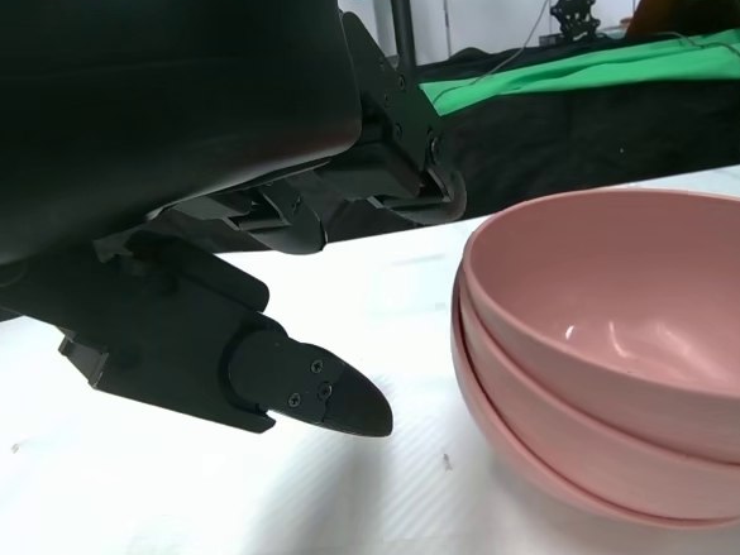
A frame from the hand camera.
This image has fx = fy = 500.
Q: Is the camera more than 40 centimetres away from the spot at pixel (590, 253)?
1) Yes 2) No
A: 2) No
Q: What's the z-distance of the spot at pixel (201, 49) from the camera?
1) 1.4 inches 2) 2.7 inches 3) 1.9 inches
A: 2) 2.7 inches
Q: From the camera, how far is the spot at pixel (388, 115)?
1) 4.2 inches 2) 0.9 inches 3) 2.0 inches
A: 1) 4.2 inches
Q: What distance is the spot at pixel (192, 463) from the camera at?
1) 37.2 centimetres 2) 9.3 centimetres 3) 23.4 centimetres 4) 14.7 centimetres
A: 3) 23.4 centimetres
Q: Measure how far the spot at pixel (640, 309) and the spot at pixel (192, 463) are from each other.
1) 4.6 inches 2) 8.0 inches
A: 2) 8.0 inches
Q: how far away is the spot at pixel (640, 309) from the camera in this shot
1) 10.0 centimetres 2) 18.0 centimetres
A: 2) 18.0 centimetres
